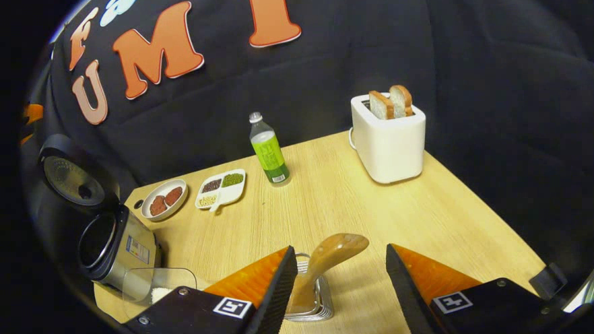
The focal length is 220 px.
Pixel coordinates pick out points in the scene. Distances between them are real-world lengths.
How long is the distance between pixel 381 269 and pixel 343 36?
0.679 meters

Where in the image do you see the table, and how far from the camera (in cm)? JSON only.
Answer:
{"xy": [442, 224], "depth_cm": 29.3}

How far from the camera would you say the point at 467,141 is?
22.01 inches

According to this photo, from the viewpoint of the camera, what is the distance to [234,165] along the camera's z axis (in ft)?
2.333

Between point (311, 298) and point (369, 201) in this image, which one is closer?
point (311, 298)

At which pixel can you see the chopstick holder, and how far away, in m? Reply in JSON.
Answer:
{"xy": [310, 306], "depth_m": 0.193}

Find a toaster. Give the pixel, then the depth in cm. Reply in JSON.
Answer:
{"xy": [390, 140], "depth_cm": 35.5}

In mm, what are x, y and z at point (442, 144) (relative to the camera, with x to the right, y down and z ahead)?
(570, -95, 699)

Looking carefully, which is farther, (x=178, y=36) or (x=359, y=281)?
(x=178, y=36)

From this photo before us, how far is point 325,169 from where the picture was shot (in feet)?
1.784

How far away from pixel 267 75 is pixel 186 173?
529 millimetres

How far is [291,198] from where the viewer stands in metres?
0.483

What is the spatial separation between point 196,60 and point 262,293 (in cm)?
70.2

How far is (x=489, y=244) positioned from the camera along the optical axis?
215 mm

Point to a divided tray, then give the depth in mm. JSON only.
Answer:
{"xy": [221, 190], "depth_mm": 572}

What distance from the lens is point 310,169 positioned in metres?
0.563

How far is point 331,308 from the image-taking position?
22.8 cm

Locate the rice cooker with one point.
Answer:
[111, 246]

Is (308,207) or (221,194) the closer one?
(308,207)

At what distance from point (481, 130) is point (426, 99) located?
0.256m

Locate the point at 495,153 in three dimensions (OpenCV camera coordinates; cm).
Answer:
(60.5, -3.8, 45.0)

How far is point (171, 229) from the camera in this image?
0.501 m

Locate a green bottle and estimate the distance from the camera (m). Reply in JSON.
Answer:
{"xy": [267, 150], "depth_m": 0.478}
